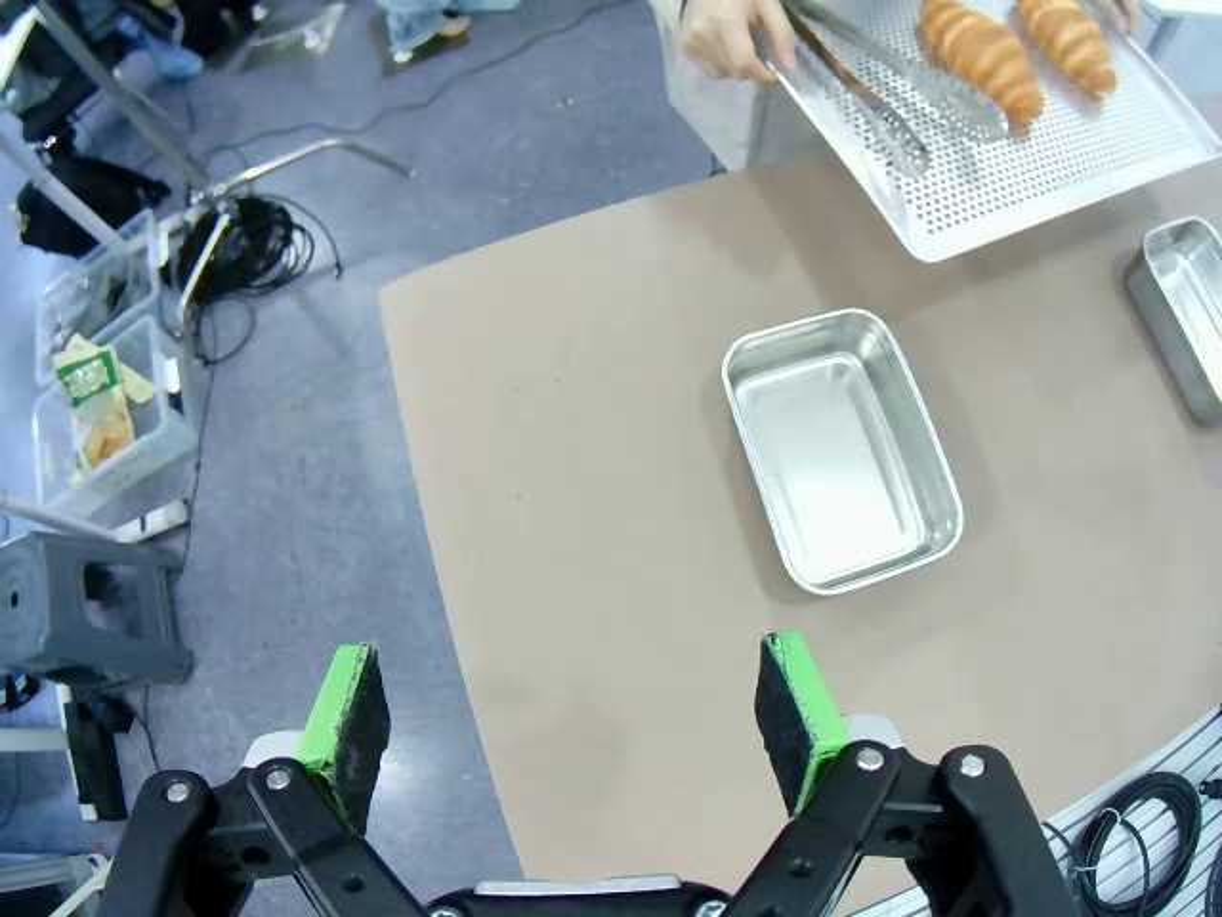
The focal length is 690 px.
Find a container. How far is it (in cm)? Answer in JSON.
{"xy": [850, 469], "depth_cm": 48.9}
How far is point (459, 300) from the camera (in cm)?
56.0
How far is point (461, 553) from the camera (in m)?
0.506
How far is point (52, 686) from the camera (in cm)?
144.7
